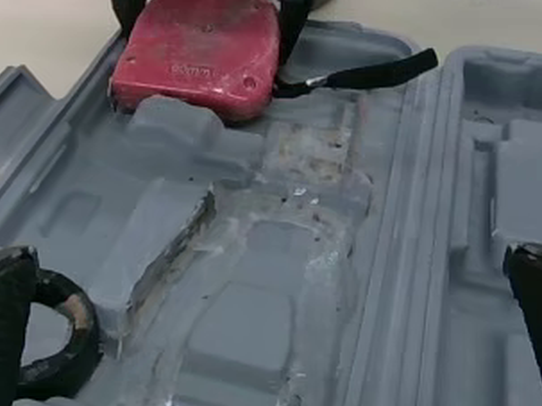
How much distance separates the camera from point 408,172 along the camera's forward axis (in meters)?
0.229

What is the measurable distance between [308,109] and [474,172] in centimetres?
6.5

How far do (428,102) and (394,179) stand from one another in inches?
1.69

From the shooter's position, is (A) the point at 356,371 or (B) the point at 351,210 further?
(B) the point at 351,210

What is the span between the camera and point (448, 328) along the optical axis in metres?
0.188

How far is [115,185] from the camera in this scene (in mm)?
226

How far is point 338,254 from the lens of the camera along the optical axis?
21.0cm

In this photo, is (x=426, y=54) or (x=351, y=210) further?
(x=426, y=54)

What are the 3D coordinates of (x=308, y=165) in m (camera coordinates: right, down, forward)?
(0.012, -0.013, 0.239)

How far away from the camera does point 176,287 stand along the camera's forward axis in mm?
198

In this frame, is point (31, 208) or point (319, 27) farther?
point (319, 27)

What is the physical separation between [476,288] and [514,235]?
0.066ft

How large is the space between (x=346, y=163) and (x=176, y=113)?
0.199 ft

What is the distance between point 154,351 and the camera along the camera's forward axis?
0.182m

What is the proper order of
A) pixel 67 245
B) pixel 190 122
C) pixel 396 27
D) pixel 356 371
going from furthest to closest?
pixel 396 27, pixel 190 122, pixel 67 245, pixel 356 371

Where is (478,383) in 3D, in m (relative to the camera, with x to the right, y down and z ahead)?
(0.050, 0.044, 0.176)

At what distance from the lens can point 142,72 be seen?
0.827 ft

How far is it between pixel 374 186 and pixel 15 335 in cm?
15.7

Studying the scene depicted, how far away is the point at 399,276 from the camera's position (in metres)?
0.197

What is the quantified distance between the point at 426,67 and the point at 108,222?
13.2cm

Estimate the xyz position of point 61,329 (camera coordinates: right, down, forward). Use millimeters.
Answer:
(-56, 34, 183)

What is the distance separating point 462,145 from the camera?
23.8 cm

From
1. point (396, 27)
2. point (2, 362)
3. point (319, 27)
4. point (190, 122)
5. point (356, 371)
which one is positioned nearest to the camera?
point (2, 362)
